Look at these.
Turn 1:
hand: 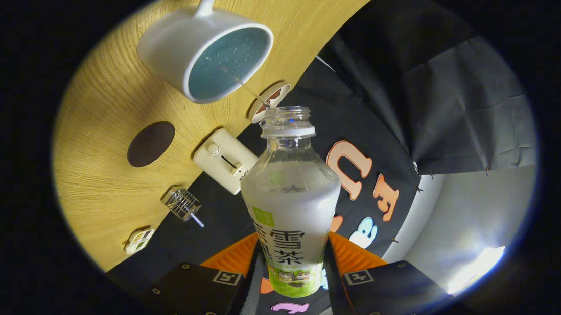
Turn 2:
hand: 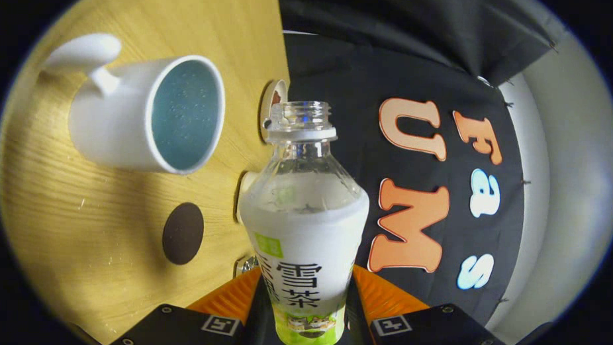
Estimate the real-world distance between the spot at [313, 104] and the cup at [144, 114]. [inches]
3.0
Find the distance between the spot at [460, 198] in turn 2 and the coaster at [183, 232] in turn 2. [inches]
34.8
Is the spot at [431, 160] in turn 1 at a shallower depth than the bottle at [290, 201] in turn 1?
no
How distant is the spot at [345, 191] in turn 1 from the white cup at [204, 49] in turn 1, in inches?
34.0
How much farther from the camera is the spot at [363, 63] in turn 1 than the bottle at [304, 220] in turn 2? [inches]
25.2
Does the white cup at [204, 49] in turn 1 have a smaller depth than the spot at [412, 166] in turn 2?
yes
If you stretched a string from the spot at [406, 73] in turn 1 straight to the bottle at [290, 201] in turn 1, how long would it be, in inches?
39.1
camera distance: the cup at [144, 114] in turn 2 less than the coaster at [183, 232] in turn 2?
yes
